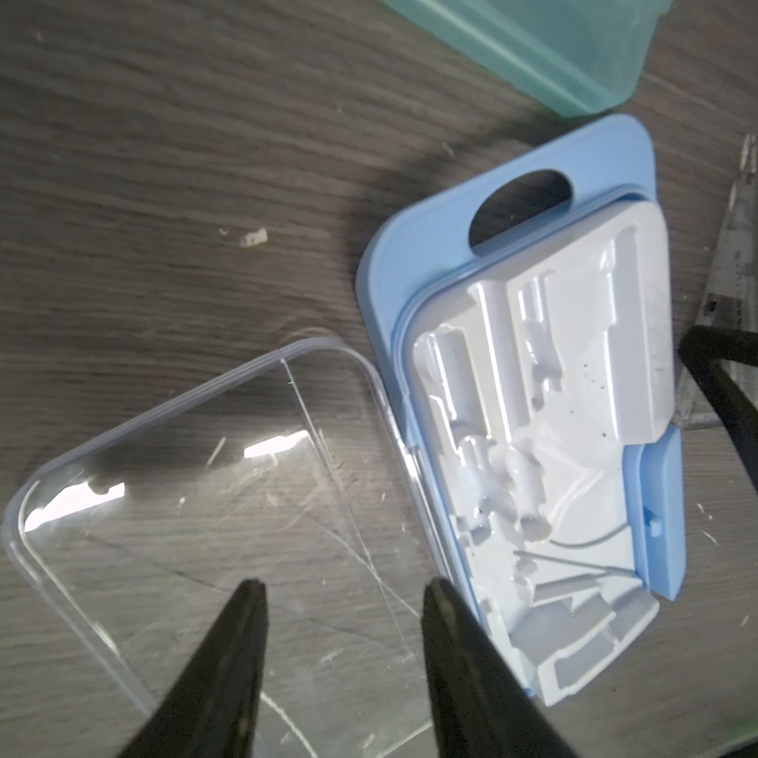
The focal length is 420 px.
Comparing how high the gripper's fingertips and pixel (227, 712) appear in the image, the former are higher.
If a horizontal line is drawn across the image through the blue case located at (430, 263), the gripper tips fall below it.
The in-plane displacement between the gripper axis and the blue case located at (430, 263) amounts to 2.6cm to the right and 6.0cm up.
